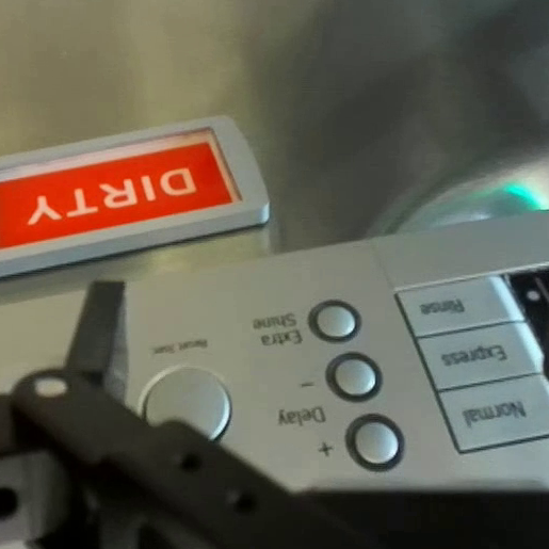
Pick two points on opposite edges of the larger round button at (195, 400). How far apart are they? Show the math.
Physical size ~ 2.1 cm
Endpoints: (150, 388), (231, 410)
Size in pixels = sqrt((231 - 150)**2 + (410 - 388)**2) = 84 px
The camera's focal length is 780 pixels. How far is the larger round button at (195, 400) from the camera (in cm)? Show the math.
Depth = focal length * physical size / size in pixels = 780 * 2.1 / 84 = 19.5 cm
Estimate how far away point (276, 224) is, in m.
0.240
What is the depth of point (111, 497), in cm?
9.3
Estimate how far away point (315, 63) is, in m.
0.304
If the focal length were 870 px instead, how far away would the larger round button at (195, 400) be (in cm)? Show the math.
Depth = focal length * physical size / size in pixels = 870 * 2.1 / 84 = 21.8 cm
